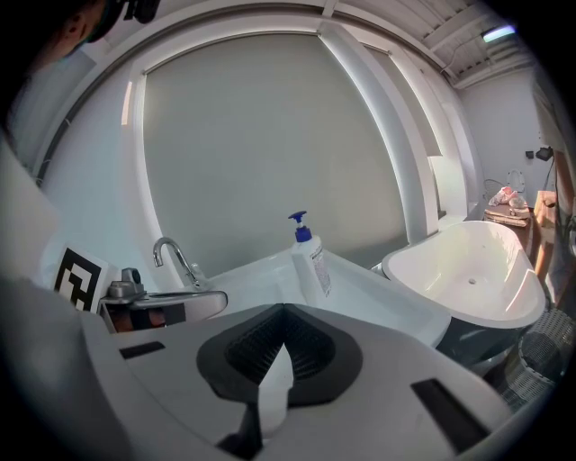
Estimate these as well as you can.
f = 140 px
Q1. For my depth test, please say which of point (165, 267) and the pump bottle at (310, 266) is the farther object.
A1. Point (165, 267) lies farther out.

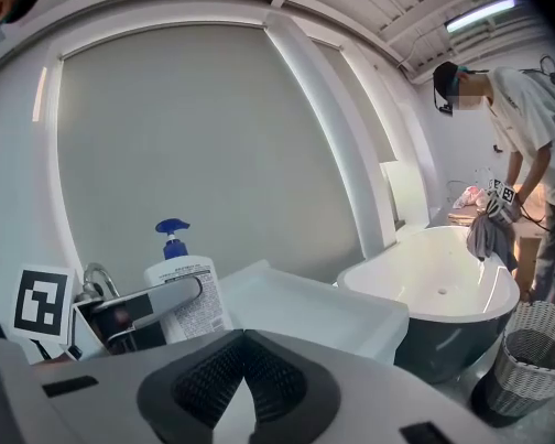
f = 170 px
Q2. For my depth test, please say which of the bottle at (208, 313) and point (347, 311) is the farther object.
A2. Point (347, 311) lies farther out.

